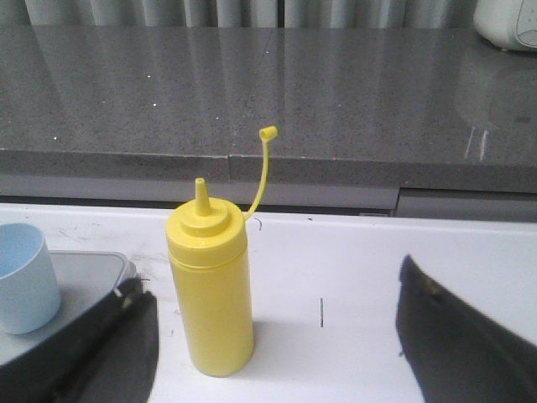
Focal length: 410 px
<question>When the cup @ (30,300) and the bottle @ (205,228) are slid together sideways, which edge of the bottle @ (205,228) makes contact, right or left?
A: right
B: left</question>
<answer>B</answer>
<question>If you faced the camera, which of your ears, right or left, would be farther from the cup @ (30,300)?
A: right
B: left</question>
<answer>B</answer>
